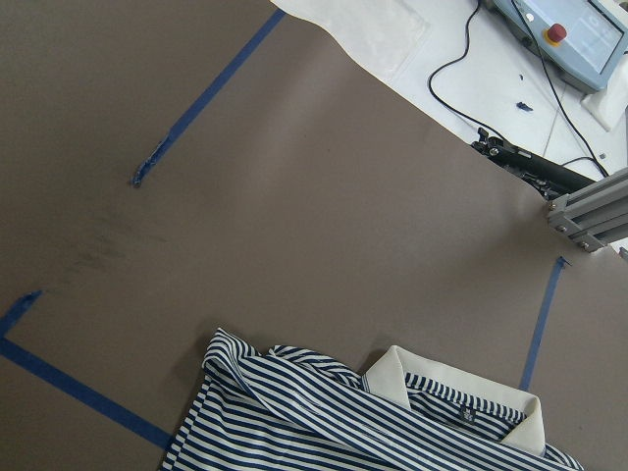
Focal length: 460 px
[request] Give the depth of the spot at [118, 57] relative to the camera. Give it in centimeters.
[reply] 40.1
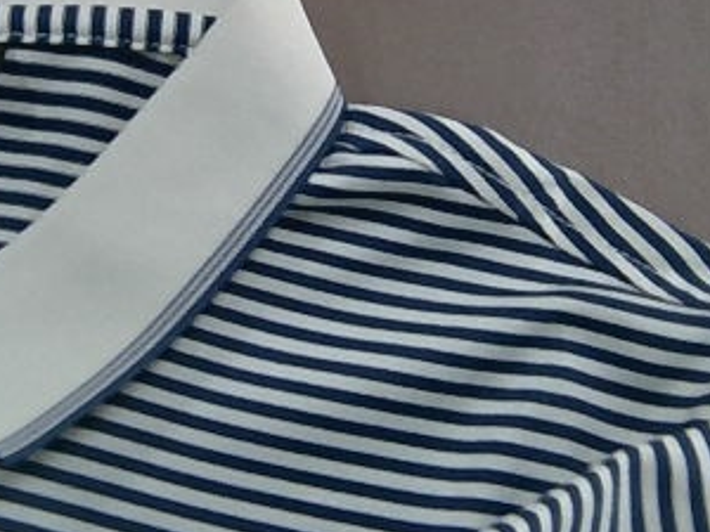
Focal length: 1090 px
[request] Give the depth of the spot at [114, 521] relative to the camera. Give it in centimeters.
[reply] 23.6
